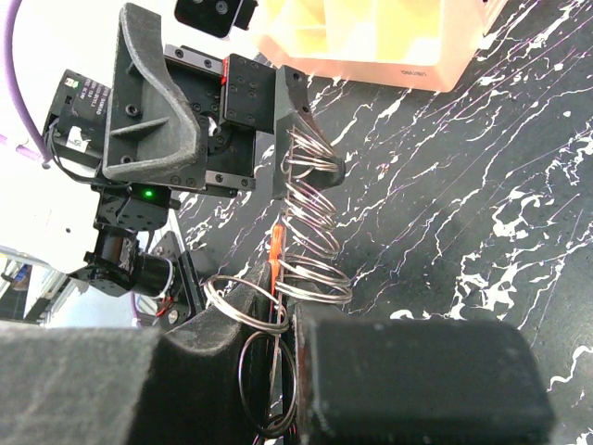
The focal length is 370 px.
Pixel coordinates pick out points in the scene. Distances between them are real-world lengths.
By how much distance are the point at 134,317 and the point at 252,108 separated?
492mm

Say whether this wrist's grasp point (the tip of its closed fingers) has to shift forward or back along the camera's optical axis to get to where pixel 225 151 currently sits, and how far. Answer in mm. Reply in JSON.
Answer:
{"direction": "forward", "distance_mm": 114}

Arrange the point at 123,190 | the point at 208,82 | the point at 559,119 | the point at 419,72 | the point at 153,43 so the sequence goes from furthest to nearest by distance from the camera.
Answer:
the point at 419,72
the point at 123,190
the point at 559,119
the point at 208,82
the point at 153,43

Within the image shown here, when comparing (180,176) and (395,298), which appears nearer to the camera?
(180,176)

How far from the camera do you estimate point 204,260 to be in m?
0.542

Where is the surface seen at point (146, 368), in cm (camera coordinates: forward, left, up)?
(3.1, 1.3, -1.2)

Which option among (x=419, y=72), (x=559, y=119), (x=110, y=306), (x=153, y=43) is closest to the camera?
(x=153, y=43)

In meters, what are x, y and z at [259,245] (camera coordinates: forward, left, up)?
(0.469, 0.048, -0.025)

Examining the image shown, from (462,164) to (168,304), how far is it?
0.444 metres

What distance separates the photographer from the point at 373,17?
0.374m

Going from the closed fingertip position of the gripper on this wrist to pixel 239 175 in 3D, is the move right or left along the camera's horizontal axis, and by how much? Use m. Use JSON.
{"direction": "left", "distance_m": 0.033}

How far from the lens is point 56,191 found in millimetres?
332

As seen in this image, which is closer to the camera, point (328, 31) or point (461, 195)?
point (461, 195)

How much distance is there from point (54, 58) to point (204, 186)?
547mm

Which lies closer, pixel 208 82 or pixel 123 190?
pixel 208 82

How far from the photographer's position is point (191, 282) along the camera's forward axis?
536 mm

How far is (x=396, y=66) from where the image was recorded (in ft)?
1.229

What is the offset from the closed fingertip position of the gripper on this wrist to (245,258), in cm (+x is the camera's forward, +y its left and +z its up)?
(33.0, 6.0, -2.6)

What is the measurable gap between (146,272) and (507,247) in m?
0.453

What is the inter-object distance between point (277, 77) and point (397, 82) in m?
0.193

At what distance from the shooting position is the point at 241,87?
0.837ft

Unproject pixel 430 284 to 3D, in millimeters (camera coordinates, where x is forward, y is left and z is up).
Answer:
(303, -111, -49)

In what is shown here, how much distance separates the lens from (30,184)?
324mm

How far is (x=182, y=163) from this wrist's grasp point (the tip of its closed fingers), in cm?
6.4

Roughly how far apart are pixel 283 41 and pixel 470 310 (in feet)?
1.353

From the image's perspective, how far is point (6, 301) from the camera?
1.308m

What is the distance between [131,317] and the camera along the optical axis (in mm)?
628
